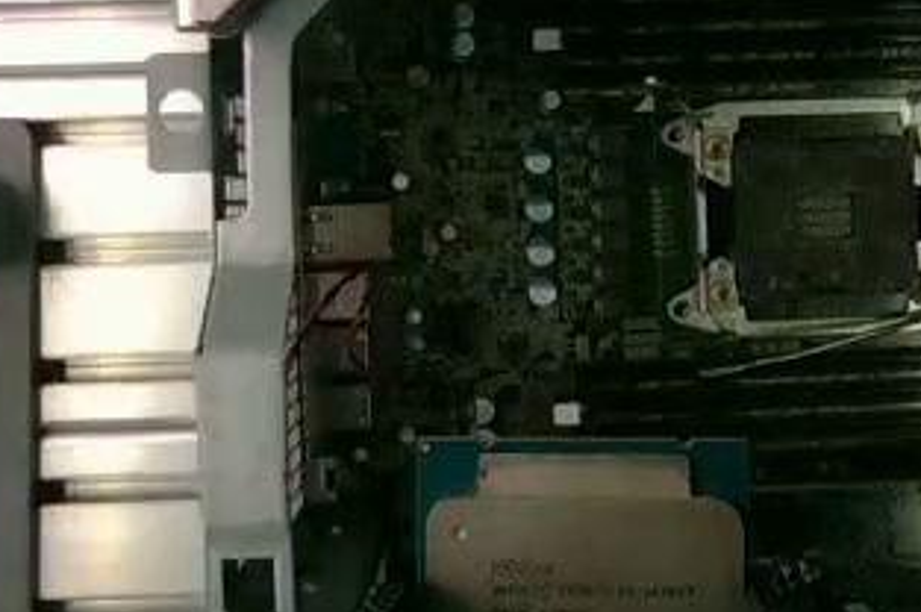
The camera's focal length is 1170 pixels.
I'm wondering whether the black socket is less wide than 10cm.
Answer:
yes
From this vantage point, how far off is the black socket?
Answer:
Roughly 37.4cm from the viewpoint.
